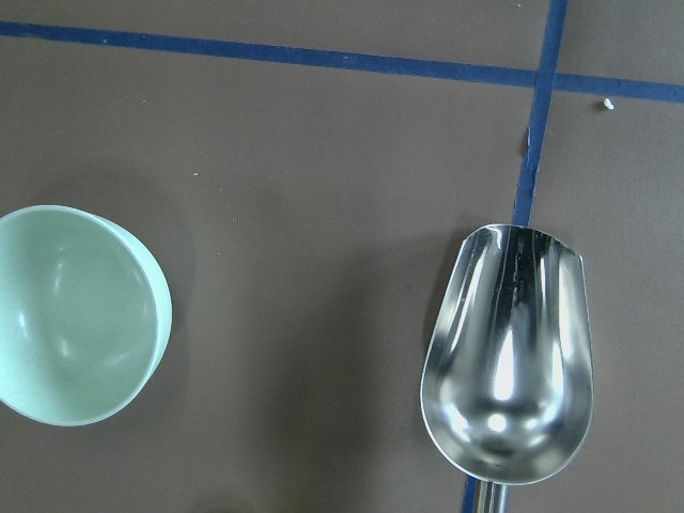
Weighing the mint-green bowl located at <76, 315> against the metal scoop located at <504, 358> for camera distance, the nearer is the metal scoop.
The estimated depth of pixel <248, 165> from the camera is 13.0 inches.
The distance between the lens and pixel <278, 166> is 12.9 inches.
